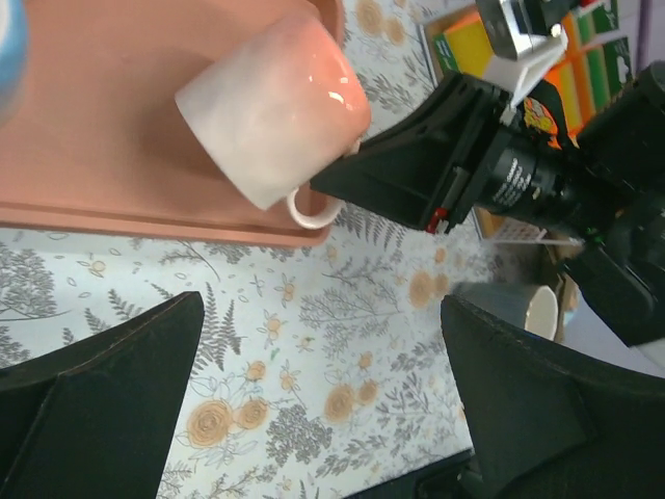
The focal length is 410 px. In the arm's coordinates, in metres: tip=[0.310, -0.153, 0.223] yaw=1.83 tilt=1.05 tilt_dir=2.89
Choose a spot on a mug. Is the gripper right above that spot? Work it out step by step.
Mug: pixel (281, 108)
Spot straight below the gripper: (146, 272)
Gap right in the picture ≈ 0.024 m
Gap up in the picture ≈ 0.092 m
Picture right, in the arm's axes = (cos(yaw), sin(yaw)) = (cos(1.83), sin(1.83)) = (-0.256, 0.967)
Picture up, in the arm's axes = (-sin(yaw), cos(yaw)) = (-0.967, -0.256)
Move = gap right * picture right + gap up * picture up = 0.024 * (-0.256, 0.967) + 0.092 * (-0.967, -0.256) = (-0.095, 0.000) m
Target = tip + move = (0.310, -0.153) + (-0.095, 0.000) = (0.215, -0.153) m
Length of the move = sqrt((-0.095)^2 + 0.000^2) = 0.095 m
Lined up (within 0.02 m)? 0.095 >= 0.02, so no
